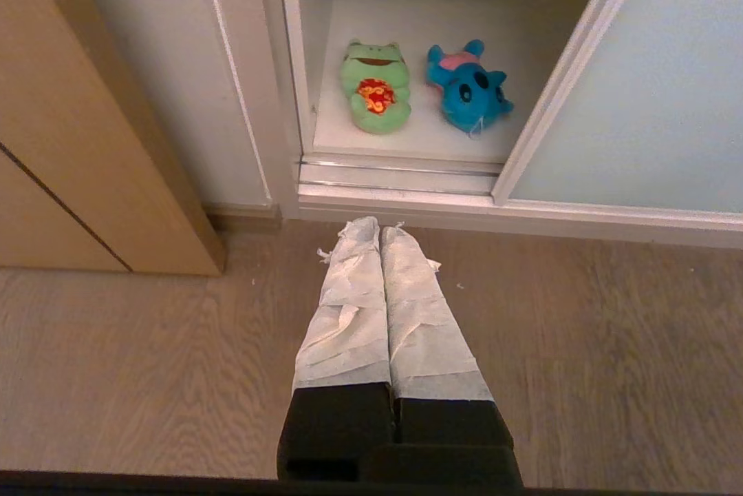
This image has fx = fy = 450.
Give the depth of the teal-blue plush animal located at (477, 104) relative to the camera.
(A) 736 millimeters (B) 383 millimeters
(A)
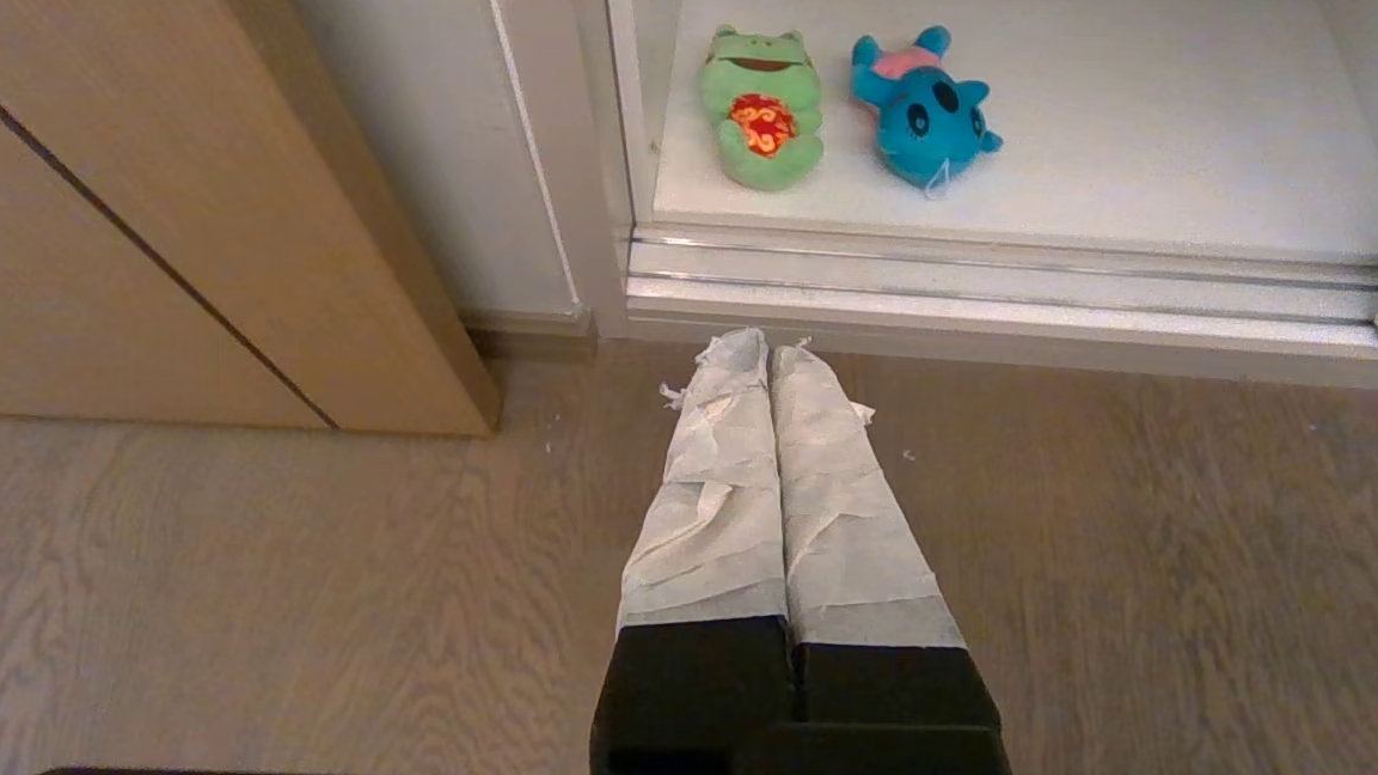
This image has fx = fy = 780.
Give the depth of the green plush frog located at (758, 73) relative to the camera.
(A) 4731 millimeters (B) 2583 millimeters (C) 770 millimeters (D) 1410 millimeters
(C)
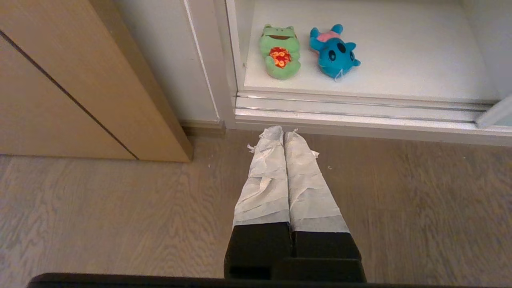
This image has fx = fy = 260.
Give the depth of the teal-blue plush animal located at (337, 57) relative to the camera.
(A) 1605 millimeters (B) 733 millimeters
(B)
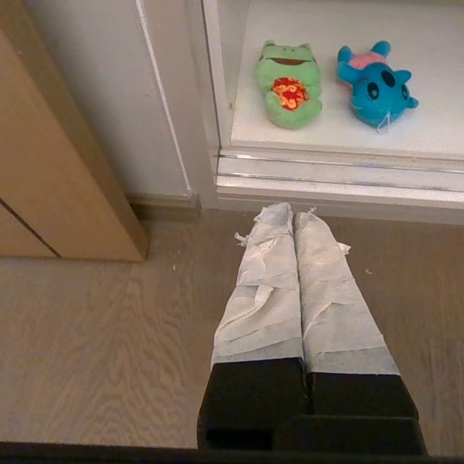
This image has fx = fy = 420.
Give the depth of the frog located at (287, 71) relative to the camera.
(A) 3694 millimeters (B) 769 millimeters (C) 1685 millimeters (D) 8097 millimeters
(B)
